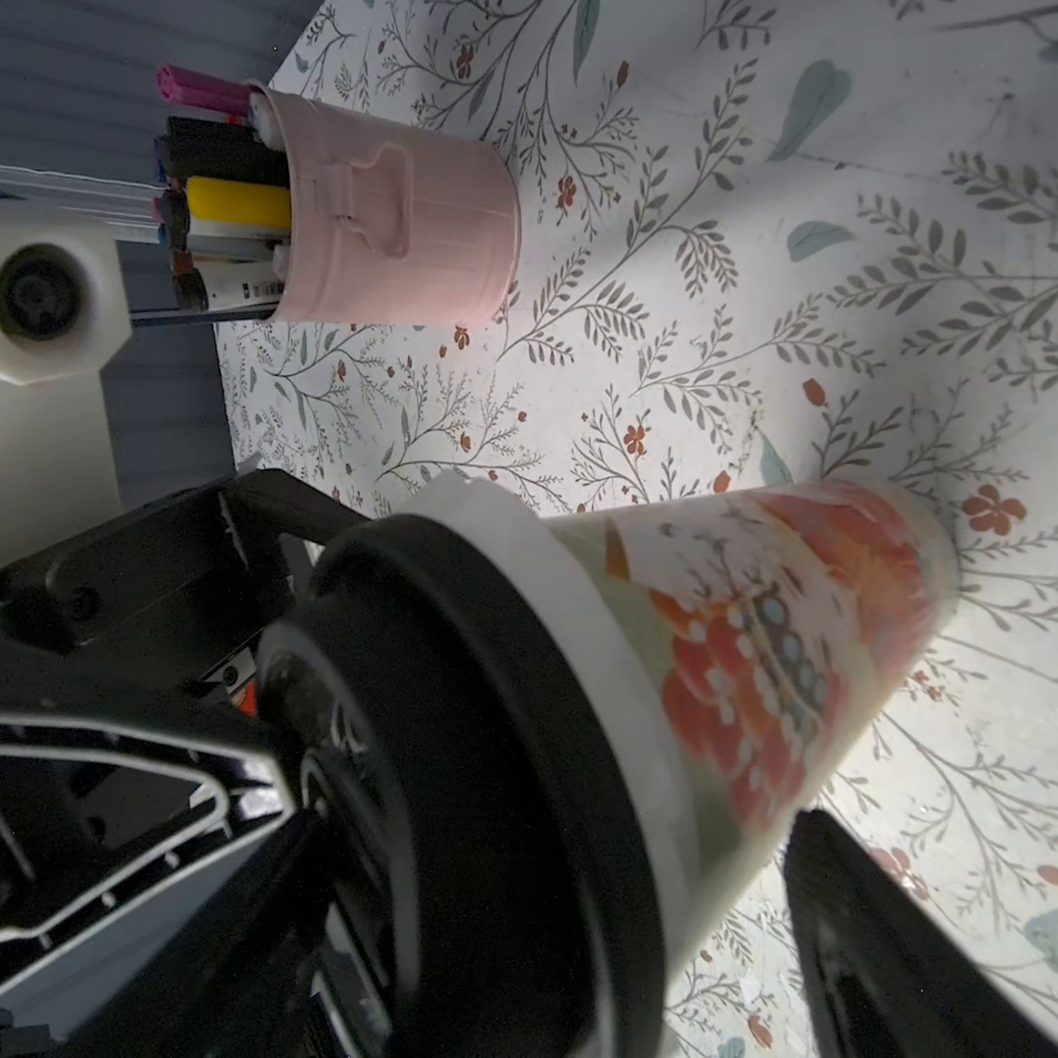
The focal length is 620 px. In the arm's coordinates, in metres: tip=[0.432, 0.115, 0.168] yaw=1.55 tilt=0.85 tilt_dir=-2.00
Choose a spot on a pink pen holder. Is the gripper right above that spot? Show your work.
Pink pen holder: at (402, 198)
Spot straight below the gripper: (925, 602)
Offset right in the picture ≈ -0.202 m
Offset up in the picture ≈ 0.141 m
Picture right, in the arm's axes = (cos(yaw), sin(yaw)) = (cos(1.55), sin(1.55)) = (0.021, 1.000)
Picture up, in the arm's axes = (-sin(yaw), cos(yaw)) = (-1.000, 0.021)
Move = offset right × picture right + offset up × picture up = -0.202 × (0.021, 1.000) + 0.141 × (-1.000, 0.021) = (-0.145, -0.199) m
New position = tip + move = (0.432, 0.115) + (-0.145, -0.199) = (0.287, -0.084) m
Distance to move = √((-0.145)² + (-0.199)²) = 0.246 m
Lined up (within 0.02 m)? 0.246 ≥ 0.02, so no
